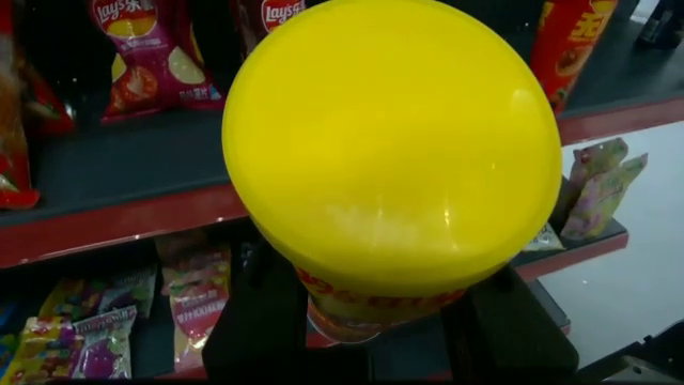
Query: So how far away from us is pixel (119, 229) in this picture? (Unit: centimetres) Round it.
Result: approx. 35 cm
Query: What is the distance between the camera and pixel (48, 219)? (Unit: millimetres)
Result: approx. 339 mm
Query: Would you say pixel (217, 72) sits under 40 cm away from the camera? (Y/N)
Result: N
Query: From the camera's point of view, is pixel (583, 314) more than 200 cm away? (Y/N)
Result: N
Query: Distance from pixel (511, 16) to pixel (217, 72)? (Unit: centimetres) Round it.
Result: approx. 59 cm
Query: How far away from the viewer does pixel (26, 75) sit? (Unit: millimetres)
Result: approx. 431 mm
